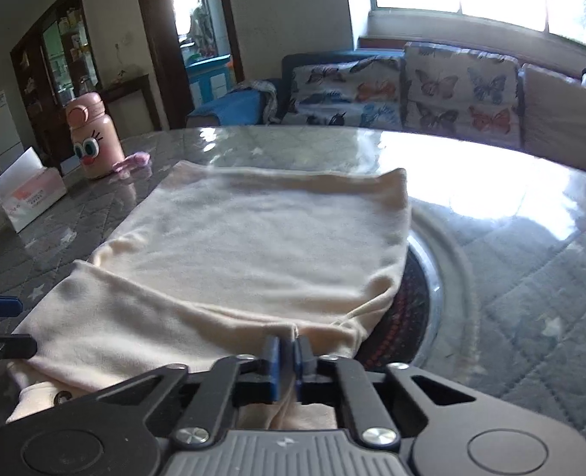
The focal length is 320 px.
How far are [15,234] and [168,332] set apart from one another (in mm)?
438

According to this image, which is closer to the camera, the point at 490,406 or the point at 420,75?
the point at 490,406

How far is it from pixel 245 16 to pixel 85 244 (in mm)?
2046

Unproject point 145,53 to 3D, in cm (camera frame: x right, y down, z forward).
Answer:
(-119.7, -157.3, 213.3)

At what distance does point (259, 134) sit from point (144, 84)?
7.983ft

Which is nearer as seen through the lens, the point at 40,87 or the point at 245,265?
the point at 245,265

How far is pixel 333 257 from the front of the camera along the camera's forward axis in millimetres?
242

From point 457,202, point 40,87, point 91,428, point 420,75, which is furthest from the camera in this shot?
point 40,87

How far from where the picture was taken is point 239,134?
0.526 metres

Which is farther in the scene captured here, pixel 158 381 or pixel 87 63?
pixel 87 63

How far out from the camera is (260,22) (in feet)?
5.642

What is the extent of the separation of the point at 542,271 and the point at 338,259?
0.565 ft

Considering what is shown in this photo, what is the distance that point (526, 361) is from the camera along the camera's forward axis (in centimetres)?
14.4

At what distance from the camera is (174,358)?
0.519 feet

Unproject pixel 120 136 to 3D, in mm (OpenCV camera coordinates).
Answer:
(-1727, -1069, 2788)

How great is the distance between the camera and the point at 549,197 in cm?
28.3

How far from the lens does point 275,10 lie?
1.641 m

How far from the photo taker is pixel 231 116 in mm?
1413

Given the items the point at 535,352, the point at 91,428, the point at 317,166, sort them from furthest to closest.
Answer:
the point at 317,166
the point at 535,352
the point at 91,428

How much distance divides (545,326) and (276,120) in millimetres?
1637

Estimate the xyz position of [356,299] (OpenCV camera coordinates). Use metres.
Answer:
(0.042, 0.040, 0.203)

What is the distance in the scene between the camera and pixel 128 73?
7.357 feet

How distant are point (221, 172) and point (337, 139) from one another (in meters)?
0.182
